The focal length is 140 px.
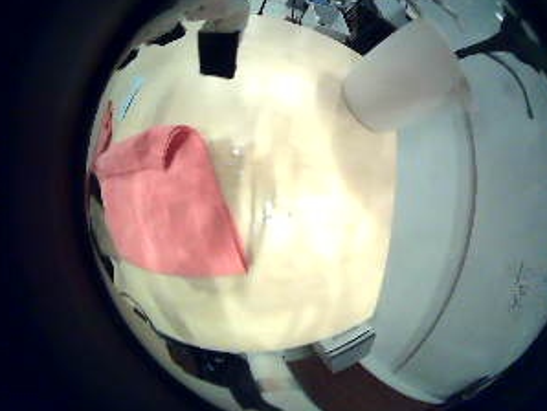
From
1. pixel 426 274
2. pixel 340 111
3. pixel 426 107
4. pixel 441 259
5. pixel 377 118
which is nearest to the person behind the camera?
pixel 426 107

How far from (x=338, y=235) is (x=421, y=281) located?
737 millimetres

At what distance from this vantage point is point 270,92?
184 millimetres

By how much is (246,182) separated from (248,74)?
178 millimetres

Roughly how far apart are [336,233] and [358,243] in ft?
0.211

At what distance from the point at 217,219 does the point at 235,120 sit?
0.458ft

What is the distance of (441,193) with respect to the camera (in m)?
0.303

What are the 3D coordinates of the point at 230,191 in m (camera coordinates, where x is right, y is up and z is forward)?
(-0.062, 0.018, 0.204)

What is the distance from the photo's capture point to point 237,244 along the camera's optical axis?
207mm

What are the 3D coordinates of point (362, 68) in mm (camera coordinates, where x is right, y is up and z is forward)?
(123, 231, 125)

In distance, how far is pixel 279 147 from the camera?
201 millimetres

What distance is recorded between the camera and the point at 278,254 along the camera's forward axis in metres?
0.226

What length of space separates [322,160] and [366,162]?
0.103 meters

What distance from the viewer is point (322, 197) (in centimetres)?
22.1

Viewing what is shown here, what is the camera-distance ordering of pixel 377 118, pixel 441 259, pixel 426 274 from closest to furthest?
1. pixel 377 118
2. pixel 441 259
3. pixel 426 274

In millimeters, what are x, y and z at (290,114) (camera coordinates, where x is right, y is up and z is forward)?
(18, 143, 194)

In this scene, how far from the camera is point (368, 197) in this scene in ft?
0.762

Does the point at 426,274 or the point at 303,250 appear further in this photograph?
the point at 426,274

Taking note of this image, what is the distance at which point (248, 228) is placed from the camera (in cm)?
21.5

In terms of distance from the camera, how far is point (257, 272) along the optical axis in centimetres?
22.7

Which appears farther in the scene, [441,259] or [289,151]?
[441,259]

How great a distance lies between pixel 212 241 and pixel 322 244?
175 mm

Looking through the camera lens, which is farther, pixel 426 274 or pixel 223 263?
pixel 426 274
